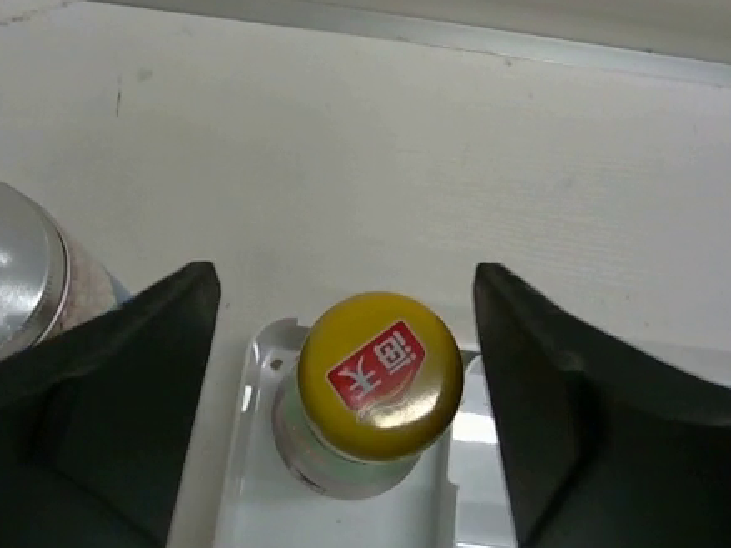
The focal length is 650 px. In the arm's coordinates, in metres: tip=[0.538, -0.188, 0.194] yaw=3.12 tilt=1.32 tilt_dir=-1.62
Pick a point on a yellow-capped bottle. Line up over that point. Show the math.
Yellow-capped bottle: pixel (370, 395)
Where the gripper would land: (314, 397)
Gap right in the image ≈ 0.005 m
Gap up in the image ≈ -0.028 m
Image right, in the arm's axes = (cos(yaw), sin(yaw)) = (cos(3.12), sin(3.12)) = (-1.000, 0.022)
Image up, in the arm's axes = (-sin(yaw), cos(yaw)) = (-0.022, -1.000)
Move = gap right × image right + gap up × image up = 0.005 × (-1.000, 0.022) + (-0.028) × (-0.022, -1.000) = (-0.004, 0.028) m
Goal = tip + move = (0.538, -0.188) + (-0.004, 0.028) = (0.534, -0.160) m
Length of the move = √((-0.004)² + 0.028²) = 0.028 m
Lined up already (within 0.02 m)? 0.028 ≥ 0.02, so no
